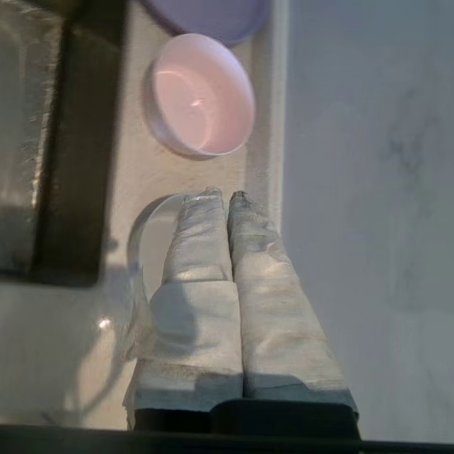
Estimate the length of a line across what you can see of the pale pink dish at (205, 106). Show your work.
Physical span ≈ 12.7 cm
Edge pixels: (187, 34), (218, 155)
Span in pixels = √((218 - 187)² + (155 - 34)²) = 125 px
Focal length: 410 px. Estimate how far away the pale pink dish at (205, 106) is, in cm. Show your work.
Distance = focal length · physical span / span in pixels = 410 · 12.7 / 125 = 41.7 cm
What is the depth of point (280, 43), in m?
0.484
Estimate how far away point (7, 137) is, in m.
0.558
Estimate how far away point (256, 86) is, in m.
0.479
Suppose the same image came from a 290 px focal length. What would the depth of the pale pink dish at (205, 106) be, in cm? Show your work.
Distance = focal length · physical span / span in pixels = 290 · 12.7 / 125 = 29.5 cm
